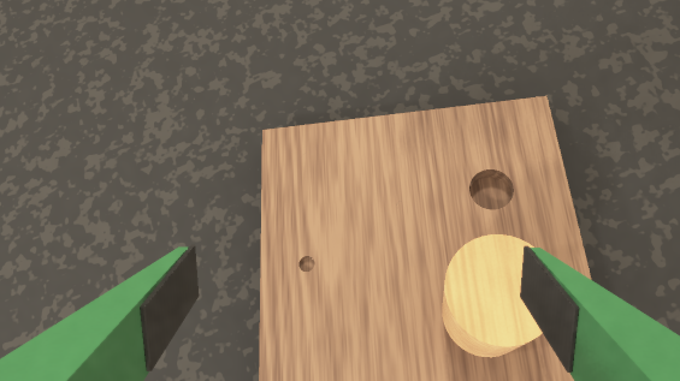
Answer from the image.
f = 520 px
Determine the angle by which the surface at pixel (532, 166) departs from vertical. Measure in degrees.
90

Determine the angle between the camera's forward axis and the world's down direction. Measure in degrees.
23

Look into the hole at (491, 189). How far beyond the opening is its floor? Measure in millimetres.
11

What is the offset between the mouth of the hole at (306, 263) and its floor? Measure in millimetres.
4

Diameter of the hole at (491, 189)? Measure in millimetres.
22

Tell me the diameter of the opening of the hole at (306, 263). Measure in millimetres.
8

